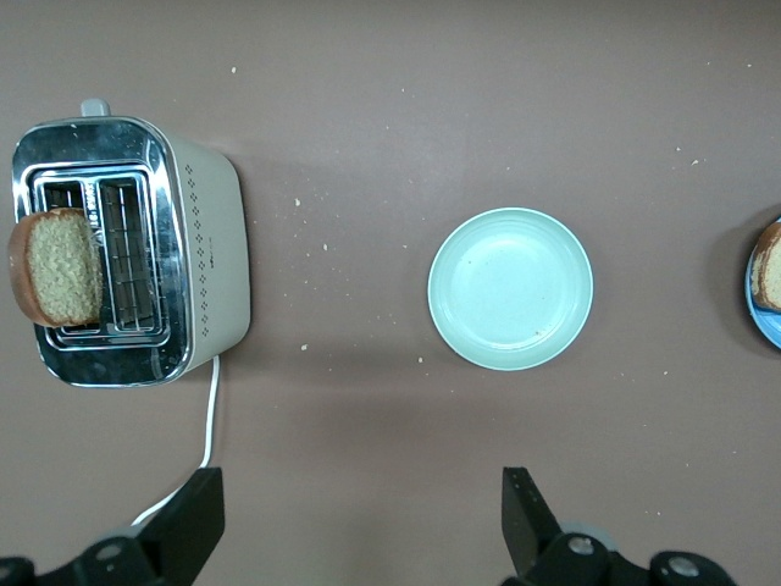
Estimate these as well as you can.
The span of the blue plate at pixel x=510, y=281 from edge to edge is 197mm.
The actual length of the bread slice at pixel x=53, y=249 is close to 99mm.
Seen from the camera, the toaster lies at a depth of 417mm.
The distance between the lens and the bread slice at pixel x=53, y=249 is 408mm.
